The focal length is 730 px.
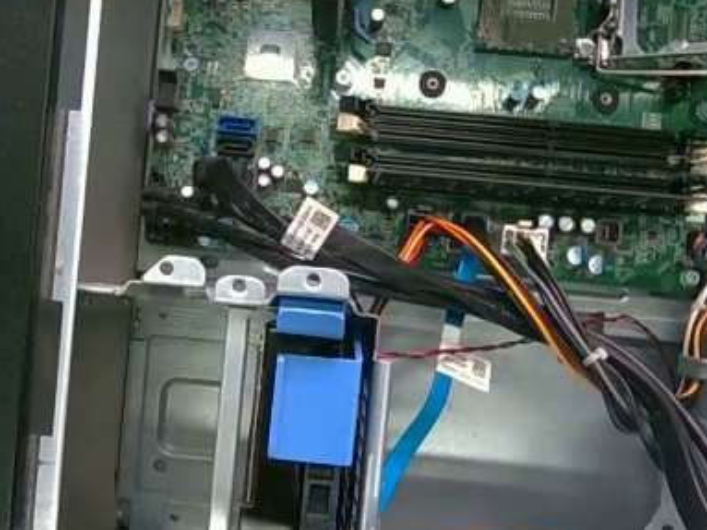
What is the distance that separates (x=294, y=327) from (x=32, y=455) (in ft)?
0.227

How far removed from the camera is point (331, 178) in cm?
32.4

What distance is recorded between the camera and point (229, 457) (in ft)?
0.590

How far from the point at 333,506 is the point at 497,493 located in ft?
0.584

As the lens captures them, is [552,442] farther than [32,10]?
Yes

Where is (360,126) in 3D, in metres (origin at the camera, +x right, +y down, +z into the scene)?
(0.003, -0.057, 0.312)

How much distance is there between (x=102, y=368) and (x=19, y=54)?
147 mm

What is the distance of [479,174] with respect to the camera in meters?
0.315

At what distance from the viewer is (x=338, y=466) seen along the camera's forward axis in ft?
0.600

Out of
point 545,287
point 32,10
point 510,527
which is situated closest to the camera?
point 32,10

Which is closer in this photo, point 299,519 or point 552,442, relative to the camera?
point 299,519

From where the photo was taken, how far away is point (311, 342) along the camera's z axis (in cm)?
18.3

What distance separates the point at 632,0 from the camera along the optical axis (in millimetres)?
330

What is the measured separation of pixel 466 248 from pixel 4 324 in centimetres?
18.3

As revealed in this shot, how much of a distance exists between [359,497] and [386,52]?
0.207m

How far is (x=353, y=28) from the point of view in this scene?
0.326 meters

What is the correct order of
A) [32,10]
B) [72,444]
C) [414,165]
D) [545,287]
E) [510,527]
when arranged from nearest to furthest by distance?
[32,10] → [72,444] → [545,287] → [414,165] → [510,527]

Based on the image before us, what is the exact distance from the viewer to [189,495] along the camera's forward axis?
32.5 centimetres

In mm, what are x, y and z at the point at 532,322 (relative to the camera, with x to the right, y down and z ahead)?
(65, 21, 273)

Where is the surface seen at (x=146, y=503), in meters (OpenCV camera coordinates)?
(-0.095, 0.109, 0.323)

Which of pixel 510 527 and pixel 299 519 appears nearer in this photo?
pixel 299 519

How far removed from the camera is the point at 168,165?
319 millimetres

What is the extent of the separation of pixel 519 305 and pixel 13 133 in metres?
0.184
